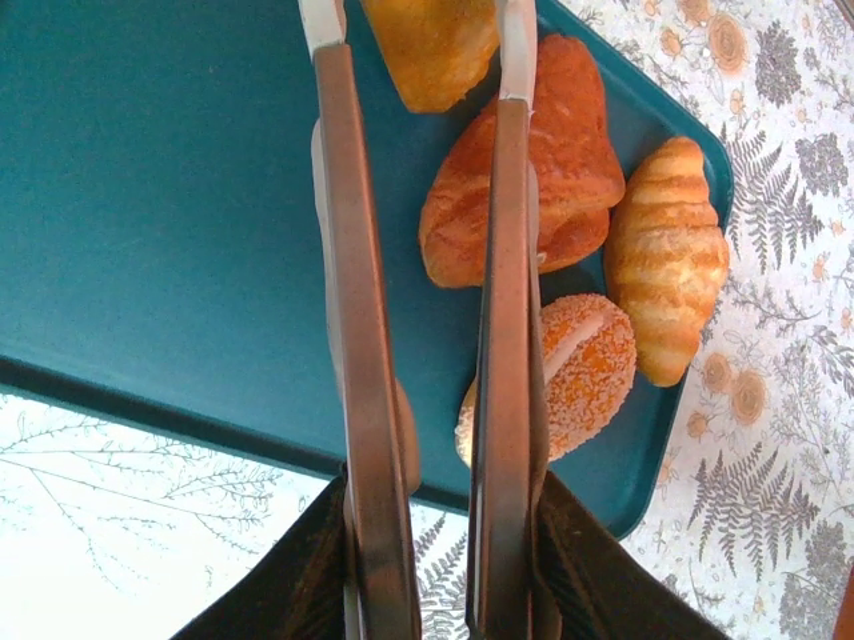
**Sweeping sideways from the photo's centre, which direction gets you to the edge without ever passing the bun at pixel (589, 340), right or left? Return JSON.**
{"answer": "left"}

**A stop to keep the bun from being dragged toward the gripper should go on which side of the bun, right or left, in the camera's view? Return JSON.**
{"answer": "left"}

